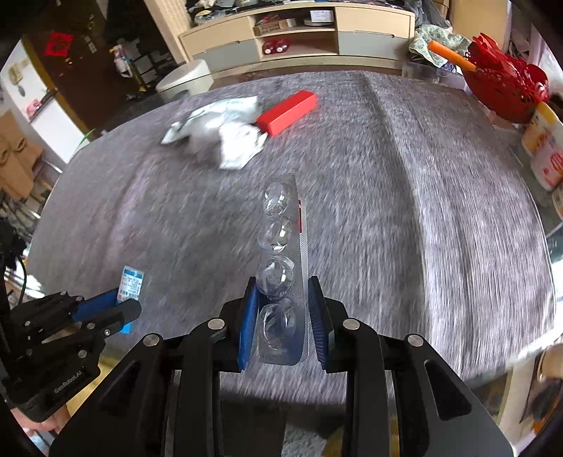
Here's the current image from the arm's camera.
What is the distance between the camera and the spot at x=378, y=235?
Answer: ~14.6 centimeters
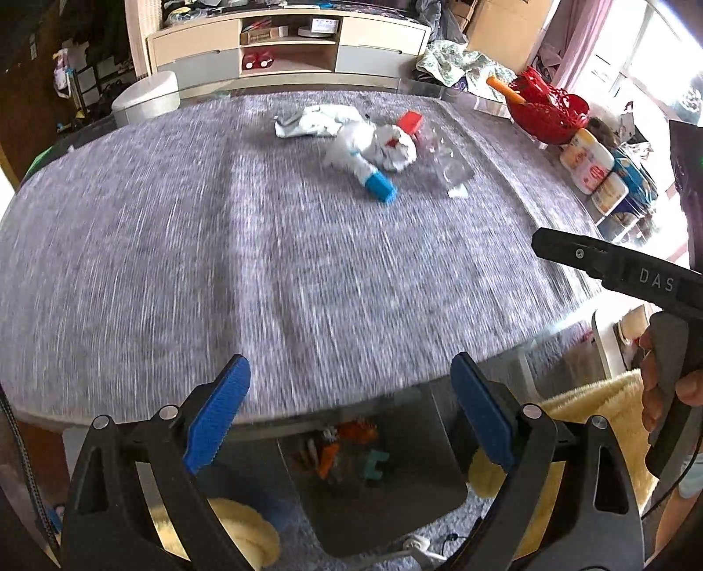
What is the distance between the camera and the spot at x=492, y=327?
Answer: ~18.2 centimeters
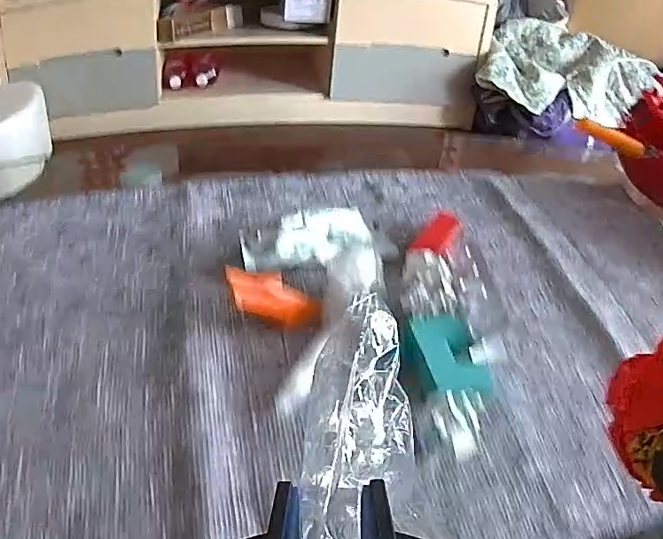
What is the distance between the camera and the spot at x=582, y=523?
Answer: ~25.6 centimeters
